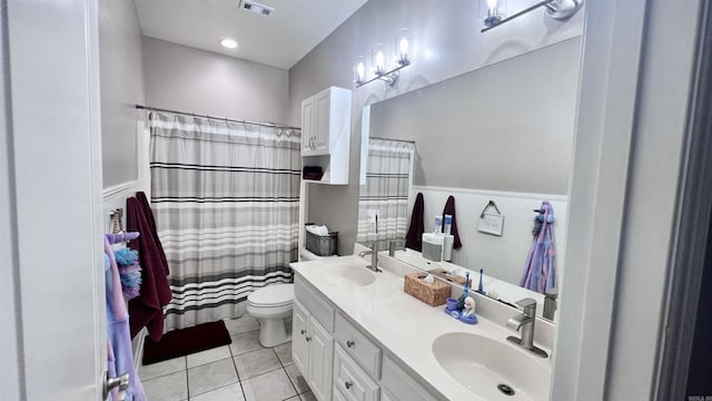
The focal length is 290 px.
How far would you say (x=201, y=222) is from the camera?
2.62 meters

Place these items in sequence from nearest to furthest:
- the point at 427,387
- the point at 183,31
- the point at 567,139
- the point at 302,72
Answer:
the point at 427,387 < the point at 567,139 < the point at 183,31 < the point at 302,72

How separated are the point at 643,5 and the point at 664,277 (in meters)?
0.35

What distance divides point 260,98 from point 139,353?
2665mm

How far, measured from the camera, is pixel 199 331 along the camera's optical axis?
2619 mm

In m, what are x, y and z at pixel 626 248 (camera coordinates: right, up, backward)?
(0.37, -0.07, -0.40)

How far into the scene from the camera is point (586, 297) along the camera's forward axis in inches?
17.1

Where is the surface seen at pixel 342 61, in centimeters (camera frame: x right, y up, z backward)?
(-12, 116, -245)

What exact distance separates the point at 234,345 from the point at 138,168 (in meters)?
1.62

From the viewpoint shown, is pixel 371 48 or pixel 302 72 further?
pixel 302 72

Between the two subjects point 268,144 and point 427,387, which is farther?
point 268,144

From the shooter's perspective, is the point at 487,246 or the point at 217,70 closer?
the point at 487,246

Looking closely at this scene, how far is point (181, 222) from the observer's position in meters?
2.55

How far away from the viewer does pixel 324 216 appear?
2.80m

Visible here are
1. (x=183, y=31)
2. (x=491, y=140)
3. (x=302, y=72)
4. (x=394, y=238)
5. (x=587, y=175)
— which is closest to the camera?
(x=587, y=175)

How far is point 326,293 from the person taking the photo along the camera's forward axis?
5.12 ft

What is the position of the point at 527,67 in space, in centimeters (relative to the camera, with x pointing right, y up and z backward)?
(72, 56, -122)

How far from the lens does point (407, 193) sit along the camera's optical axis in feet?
6.12

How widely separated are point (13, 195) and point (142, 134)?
2436 mm

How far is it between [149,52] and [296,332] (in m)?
2.94

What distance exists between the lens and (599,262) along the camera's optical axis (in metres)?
0.42

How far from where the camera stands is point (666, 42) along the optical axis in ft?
1.18

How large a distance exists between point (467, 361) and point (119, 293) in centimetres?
128
